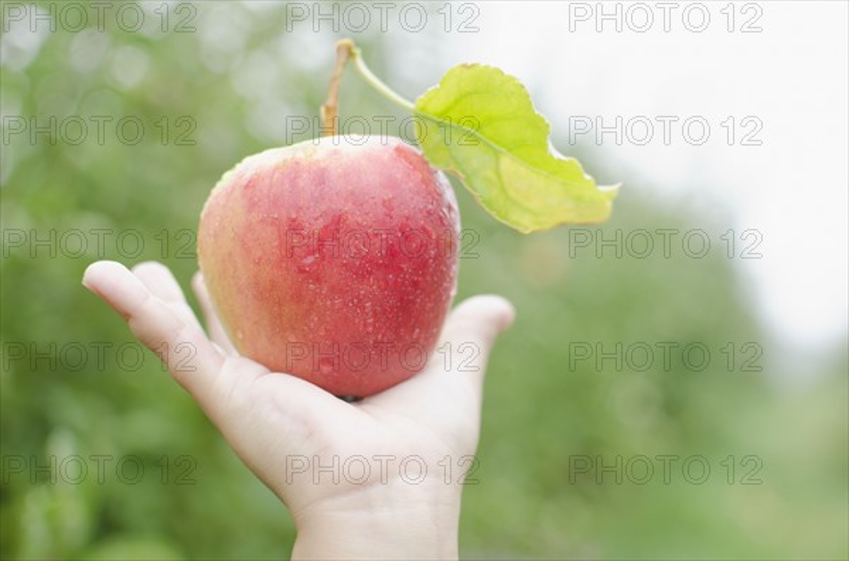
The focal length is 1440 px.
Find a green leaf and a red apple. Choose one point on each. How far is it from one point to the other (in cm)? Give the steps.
Green leaf: pixel (505, 151), depth ≈ 41.3 cm
Red apple: pixel (334, 260), depth ≈ 40.7 cm
Gap in the image plane ≈ 5.8 cm
Depth gap = 41.3 - 40.7 = 0.6 cm
Total distance = √(gap in the image plane² + depth gap²) = √(5.8² + 0.6²) = 5.8 cm
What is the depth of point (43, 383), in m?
0.519
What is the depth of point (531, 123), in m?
0.404
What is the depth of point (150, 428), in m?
0.521
